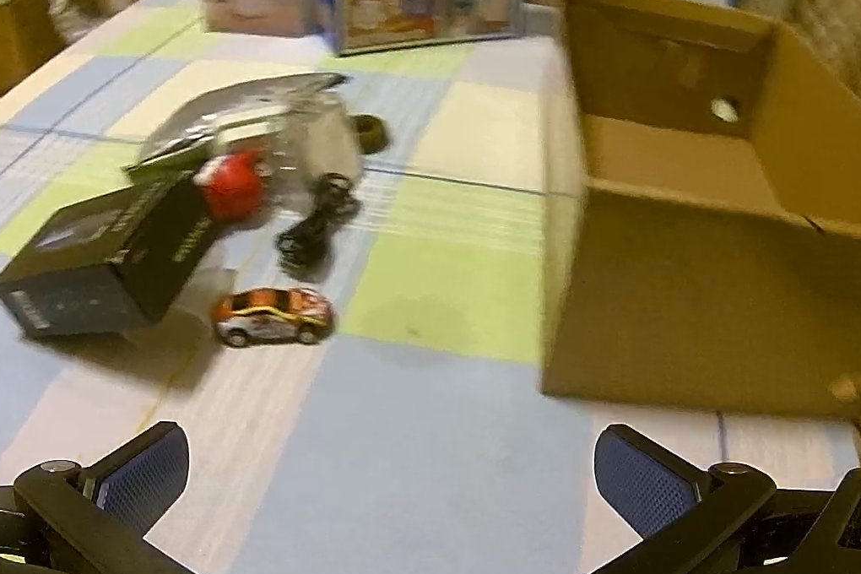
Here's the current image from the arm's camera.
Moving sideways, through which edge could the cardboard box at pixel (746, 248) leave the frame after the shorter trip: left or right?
Right

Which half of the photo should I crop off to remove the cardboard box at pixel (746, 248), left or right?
Right

